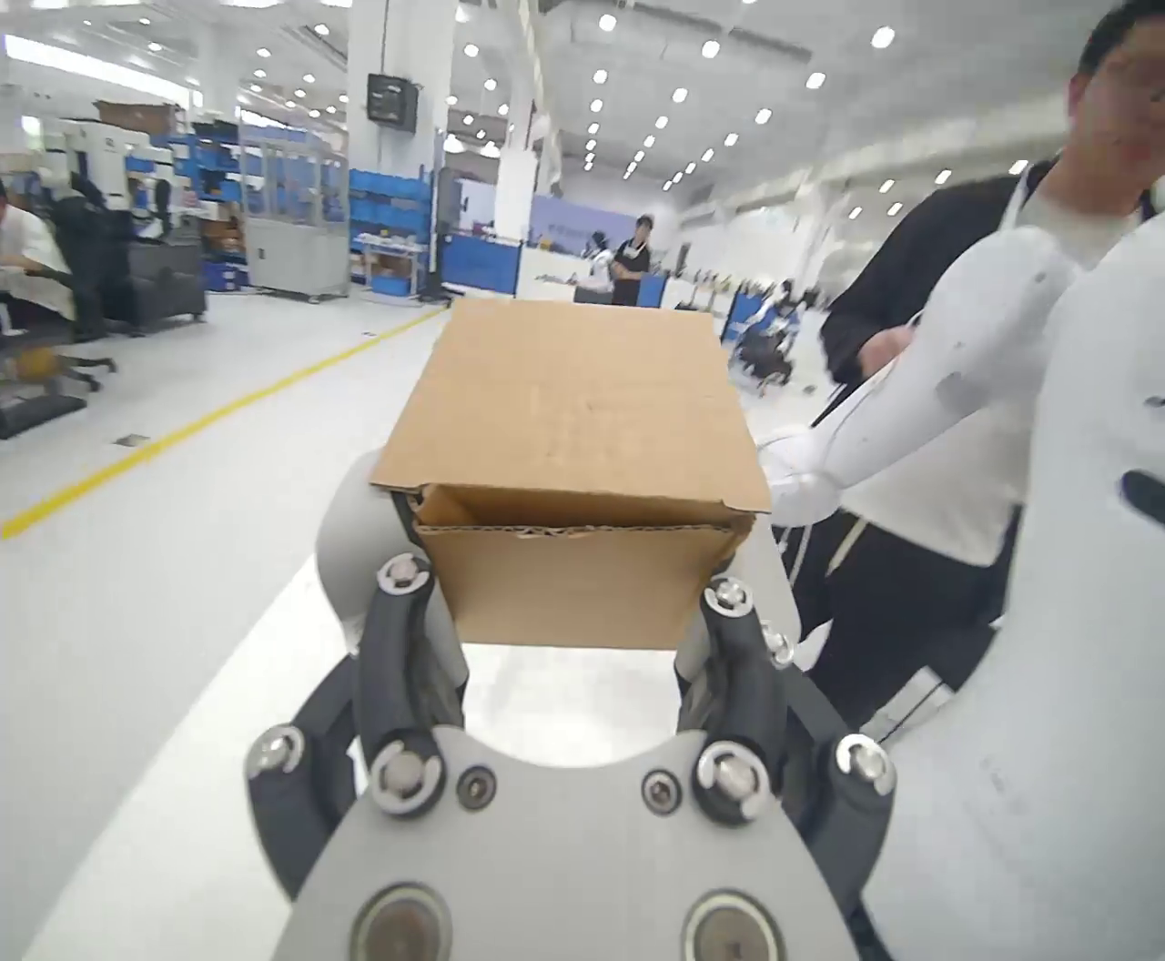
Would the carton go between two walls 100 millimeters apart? yes
